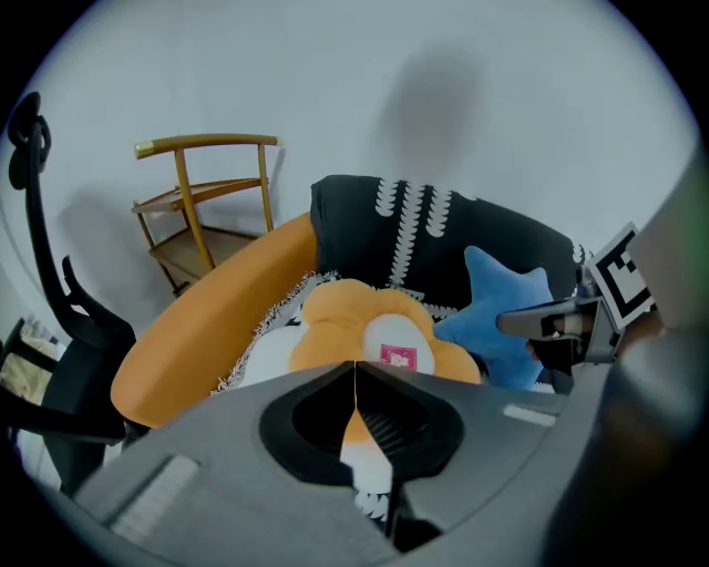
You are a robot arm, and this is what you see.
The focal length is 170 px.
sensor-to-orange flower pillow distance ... 24.5cm
